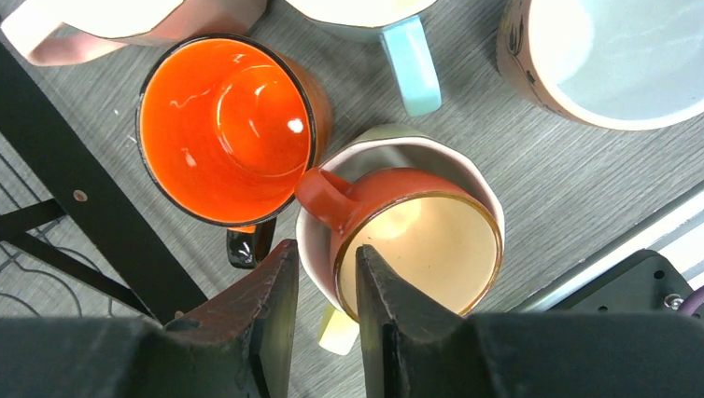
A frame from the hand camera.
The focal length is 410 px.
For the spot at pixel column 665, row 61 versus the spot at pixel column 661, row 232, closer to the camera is the spot at pixel column 665, row 61.
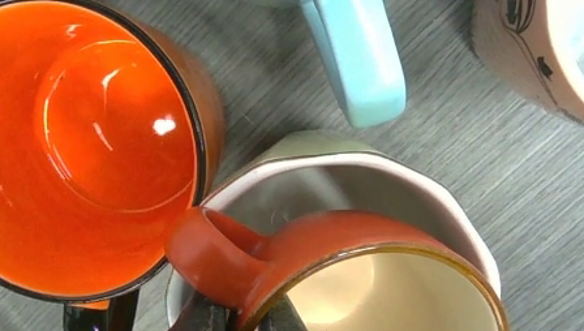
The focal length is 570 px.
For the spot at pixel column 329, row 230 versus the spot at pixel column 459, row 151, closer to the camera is the spot at pixel column 329, row 230.
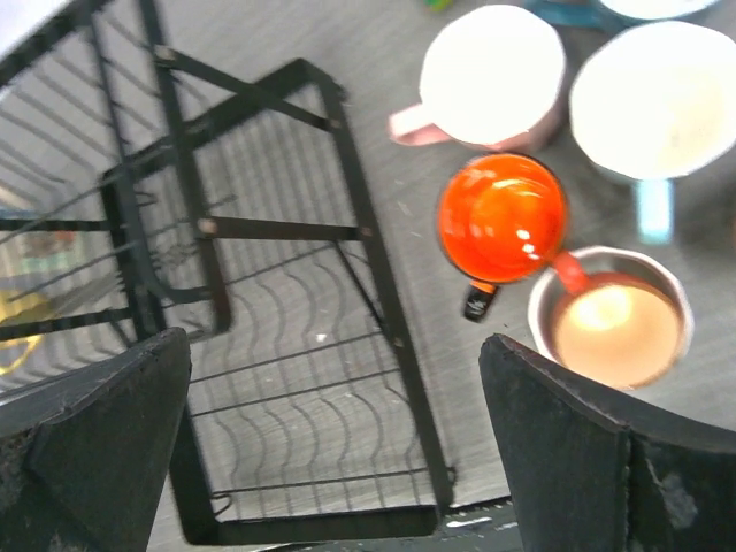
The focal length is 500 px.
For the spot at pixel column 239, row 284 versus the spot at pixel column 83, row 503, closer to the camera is the spot at pixel column 83, row 503.
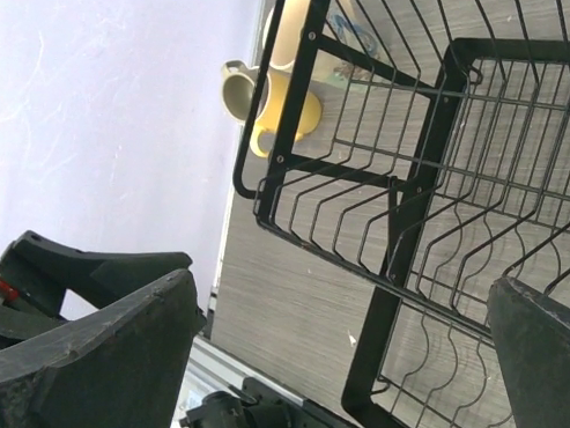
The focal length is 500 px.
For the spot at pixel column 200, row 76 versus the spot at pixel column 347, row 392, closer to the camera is the spot at pixel column 347, row 392.
